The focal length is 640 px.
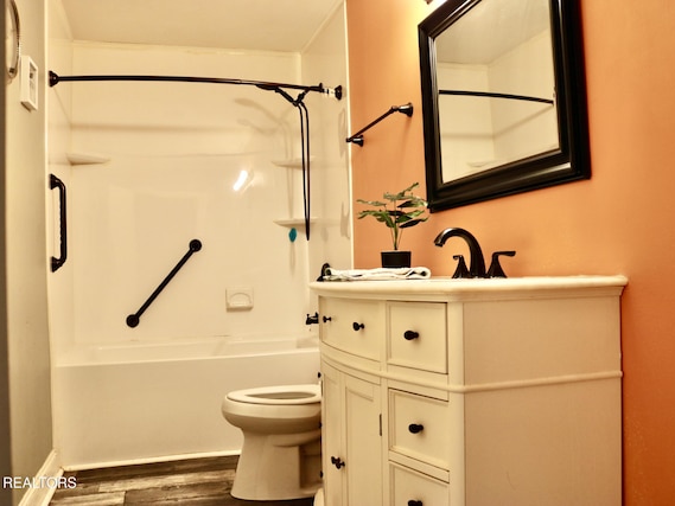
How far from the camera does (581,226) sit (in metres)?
1.54

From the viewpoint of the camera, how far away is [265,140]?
412cm

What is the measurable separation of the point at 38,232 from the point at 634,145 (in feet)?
7.17

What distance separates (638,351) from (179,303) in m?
3.01

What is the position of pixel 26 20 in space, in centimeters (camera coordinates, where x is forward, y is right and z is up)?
(244, -118, 88)

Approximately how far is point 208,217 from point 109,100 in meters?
0.91

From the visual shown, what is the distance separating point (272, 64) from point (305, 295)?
59.7 inches

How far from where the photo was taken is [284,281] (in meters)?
4.10

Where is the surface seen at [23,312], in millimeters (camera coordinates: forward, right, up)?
(2235, -1090, -206)

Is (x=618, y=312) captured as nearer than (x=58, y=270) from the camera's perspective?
Yes

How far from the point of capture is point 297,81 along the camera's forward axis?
13.8 ft

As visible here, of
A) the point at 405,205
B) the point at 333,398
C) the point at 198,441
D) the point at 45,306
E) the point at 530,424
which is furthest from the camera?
the point at 198,441

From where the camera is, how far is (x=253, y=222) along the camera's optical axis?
4.07 meters

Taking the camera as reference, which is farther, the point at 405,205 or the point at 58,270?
the point at 58,270

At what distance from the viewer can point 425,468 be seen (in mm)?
1384

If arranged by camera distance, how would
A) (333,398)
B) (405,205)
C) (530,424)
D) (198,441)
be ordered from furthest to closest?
(198,441) > (405,205) > (333,398) > (530,424)

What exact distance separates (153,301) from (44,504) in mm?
1531

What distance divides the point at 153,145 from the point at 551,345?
3156mm

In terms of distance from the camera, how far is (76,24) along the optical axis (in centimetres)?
358

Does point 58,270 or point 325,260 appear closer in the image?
point 58,270

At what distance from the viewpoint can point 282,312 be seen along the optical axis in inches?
161

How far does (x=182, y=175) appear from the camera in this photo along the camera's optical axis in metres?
3.98

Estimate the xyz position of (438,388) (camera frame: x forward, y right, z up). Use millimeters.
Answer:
(1339, 212, -284)
